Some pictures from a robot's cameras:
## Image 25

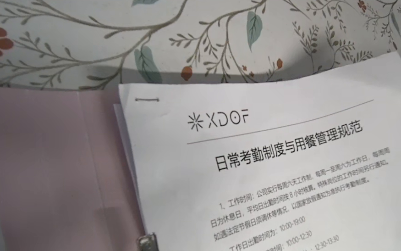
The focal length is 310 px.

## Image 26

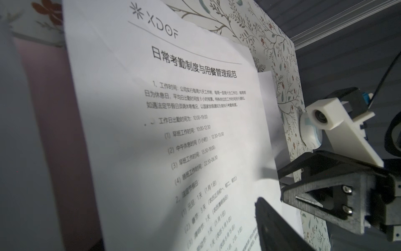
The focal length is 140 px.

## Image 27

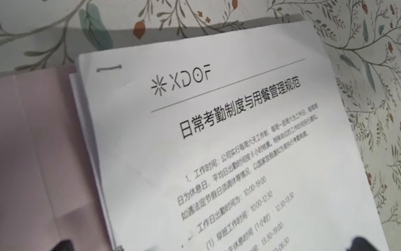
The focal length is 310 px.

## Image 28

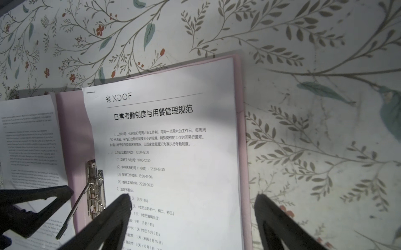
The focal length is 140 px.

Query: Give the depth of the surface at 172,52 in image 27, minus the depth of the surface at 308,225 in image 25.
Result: -2.6 centimetres
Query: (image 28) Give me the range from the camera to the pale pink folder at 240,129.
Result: Roughly 14.3 centimetres
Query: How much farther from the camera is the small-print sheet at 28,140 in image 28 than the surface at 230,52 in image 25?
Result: 5.9 centimetres
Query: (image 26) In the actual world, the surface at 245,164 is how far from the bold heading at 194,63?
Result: Roughly 12.0 centimetres
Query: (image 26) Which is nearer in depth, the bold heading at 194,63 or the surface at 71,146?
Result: The surface at 71,146
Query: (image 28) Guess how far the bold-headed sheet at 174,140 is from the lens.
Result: Roughly 16.6 centimetres
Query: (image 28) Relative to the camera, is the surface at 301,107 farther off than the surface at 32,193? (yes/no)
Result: No
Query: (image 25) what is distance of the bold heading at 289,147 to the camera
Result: Roughly 19.9 centimetres
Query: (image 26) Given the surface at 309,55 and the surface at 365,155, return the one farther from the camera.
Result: The surface at 309,55
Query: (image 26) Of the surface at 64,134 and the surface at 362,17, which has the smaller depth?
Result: The surface at 64,134
